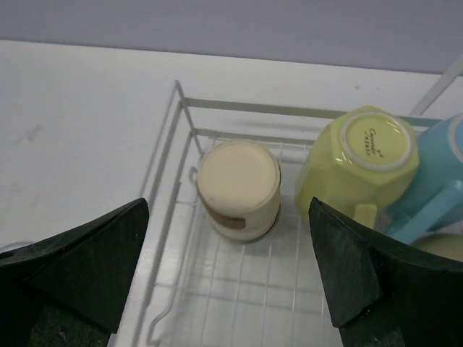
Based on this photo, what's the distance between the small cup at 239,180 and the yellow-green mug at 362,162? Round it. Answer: Estimated: 9 centimetres.
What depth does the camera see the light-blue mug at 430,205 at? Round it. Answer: The light-blue mug at 430,205 sits about 21 centimetres away.
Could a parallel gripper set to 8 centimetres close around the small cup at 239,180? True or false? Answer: True
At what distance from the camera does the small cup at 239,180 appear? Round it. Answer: I'd say 21 centimetres.
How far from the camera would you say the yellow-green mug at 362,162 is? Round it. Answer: Around 19 centimetres.
